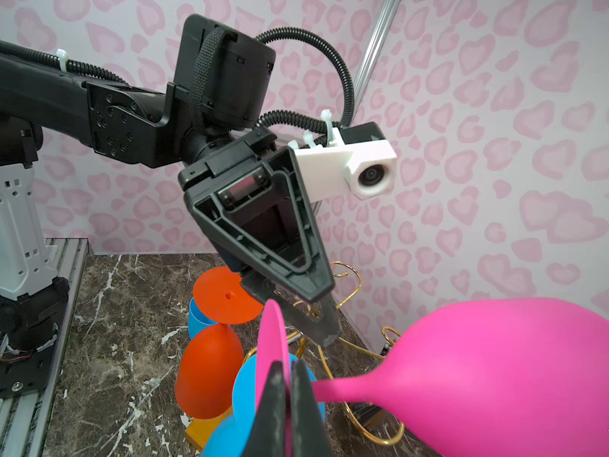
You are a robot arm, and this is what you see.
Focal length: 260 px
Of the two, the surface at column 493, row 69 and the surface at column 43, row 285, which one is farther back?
The surface at column 493, row 69
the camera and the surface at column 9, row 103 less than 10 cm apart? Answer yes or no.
No
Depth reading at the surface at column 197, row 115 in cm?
20.1 cm
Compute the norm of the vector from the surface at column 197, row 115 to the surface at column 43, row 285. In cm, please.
43.2 cm
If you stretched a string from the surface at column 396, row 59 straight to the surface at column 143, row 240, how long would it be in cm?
92.4 cm
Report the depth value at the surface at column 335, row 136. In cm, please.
19.4 cm
